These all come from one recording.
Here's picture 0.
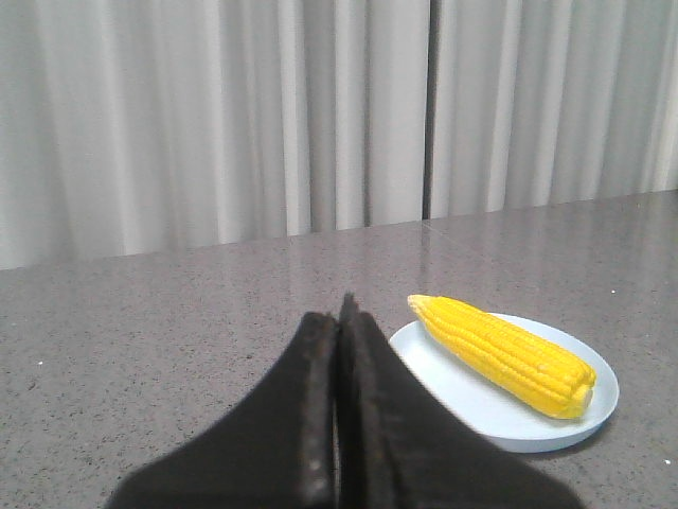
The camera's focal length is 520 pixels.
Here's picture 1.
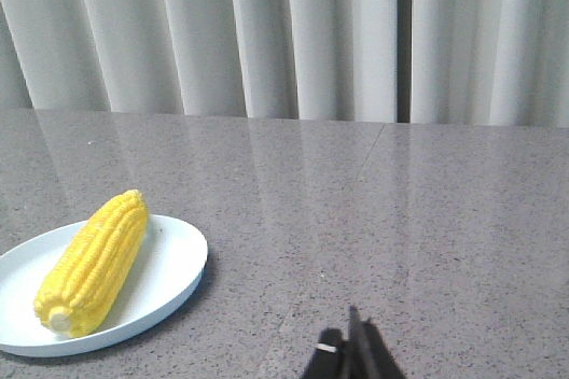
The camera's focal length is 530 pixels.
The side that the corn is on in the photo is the left.
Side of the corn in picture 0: right.
